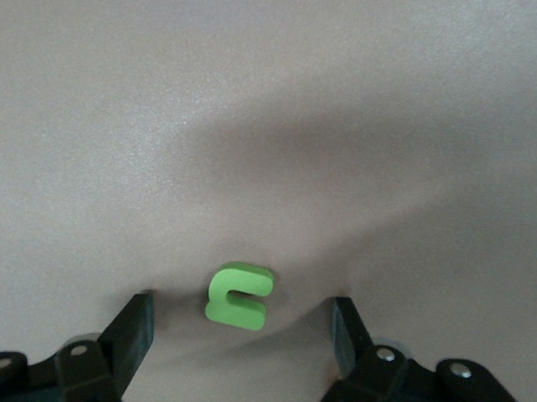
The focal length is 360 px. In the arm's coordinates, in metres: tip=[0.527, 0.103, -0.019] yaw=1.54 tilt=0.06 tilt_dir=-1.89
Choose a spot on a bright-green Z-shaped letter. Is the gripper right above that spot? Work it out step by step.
Bright-green Z-shaped letter: at (227, 309)
Going straight down, the gripper lands at: (241, 318)
Gap right in the picture ≈ -0.002 m
Gap up in the picture ≈ 0.013 m
Picture right, in the arm's axes = (cos(yaw), sin(yaw)) = (cos(1.54), sin(1.54)) = (0.031, 1.000)
Picture up, in the arm's axes = (-sin(yaw), cos(yaw)) = (-1.000, 0.031)
Move = gap right × picture right + gap up × picture up = -0.002 × (0.031, 1.000) + 0.013 × (-1.000, 0.031) = (-0.013, -0.002) m
New position = tip + move = (0.527, 0.103) + (-0.013, -0.002) = (0.514, 0.101) m
Length of the move = √((-0.013)² + (-0.002)²) = 0.013 m
Lined up (within 0.02 m)? 0.013 < 0.02, so yes
